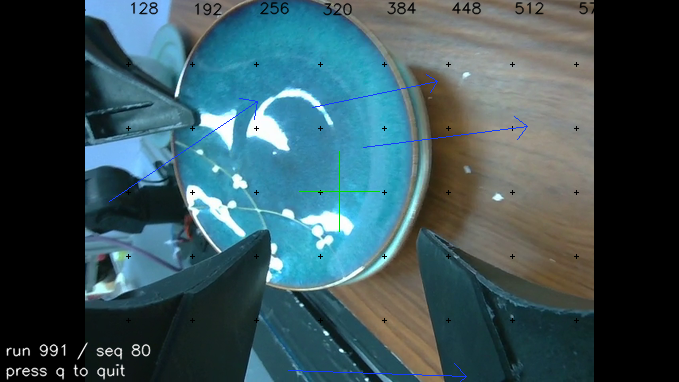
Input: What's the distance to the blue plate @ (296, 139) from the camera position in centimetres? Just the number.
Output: 25.1
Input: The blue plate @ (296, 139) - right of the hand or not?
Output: no
